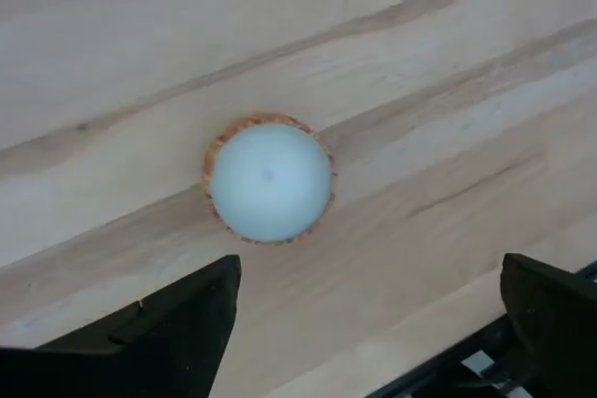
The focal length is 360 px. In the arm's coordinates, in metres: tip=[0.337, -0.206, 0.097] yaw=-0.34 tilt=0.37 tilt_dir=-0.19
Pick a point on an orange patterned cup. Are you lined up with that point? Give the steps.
Orange patterned cup: pixel (270, 182)
Where the gripper would land: (305, 204)
Gap right in the image ~ -0.016 m
Gap up in the image ~ 0.011 m
Image right, in the arm's axes = (cos(yaw), sin(yaw)) = (cos(-0.34), sin(-0.34)) = (0.943, -0.333)
Image up, in the arm's axes = (-sin(yaw), cos(yaw)) = (0.333, 0.943)
Move = gap right * image right + gap up * image up = -0.016 * (0.943, -0.333) + 0.011 * (0.333, 0.943) = (-0.011, 0.016) m
Goal = tip + move = (0.337, -0.206) + (-0.011, 0.016) = (0.326, -0.190) m
Length of the move = sqrt((-0.011)**2 + 0.016**2) = 0.019 m
Lined up (within 0.02 m)? 0.019 < 0.02, so yes
